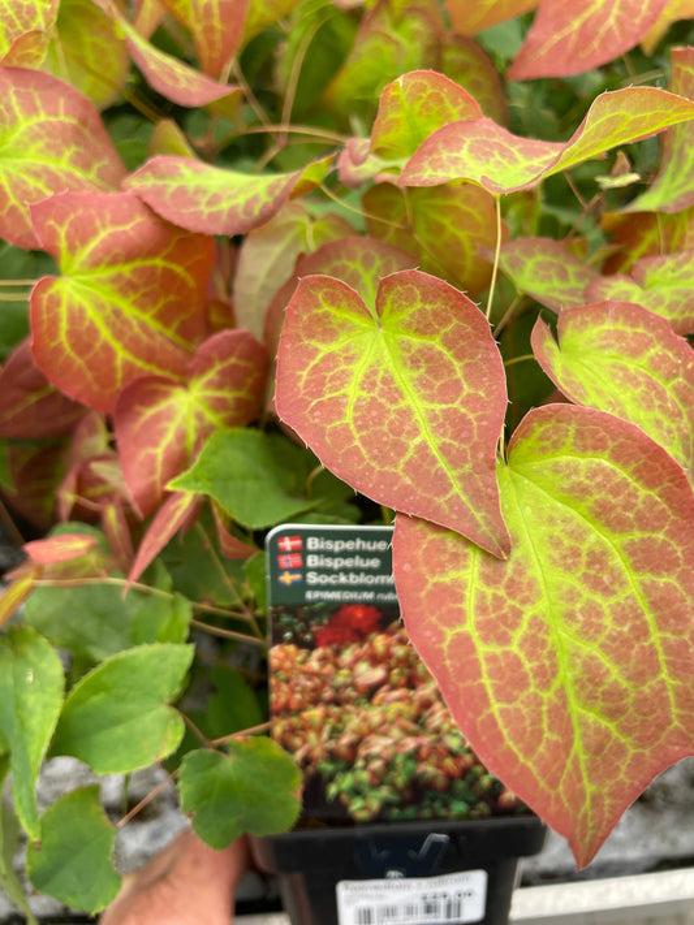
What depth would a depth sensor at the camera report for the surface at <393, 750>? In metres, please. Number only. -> 0.412
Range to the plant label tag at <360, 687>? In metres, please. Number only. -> 0.403
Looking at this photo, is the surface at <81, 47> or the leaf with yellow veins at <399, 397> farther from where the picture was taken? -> surface at <81, 47>
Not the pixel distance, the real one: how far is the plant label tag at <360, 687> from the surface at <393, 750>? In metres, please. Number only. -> 0.026
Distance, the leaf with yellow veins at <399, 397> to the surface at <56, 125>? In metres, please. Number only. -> 0.144
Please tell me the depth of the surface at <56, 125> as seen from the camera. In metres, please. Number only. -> 0.397
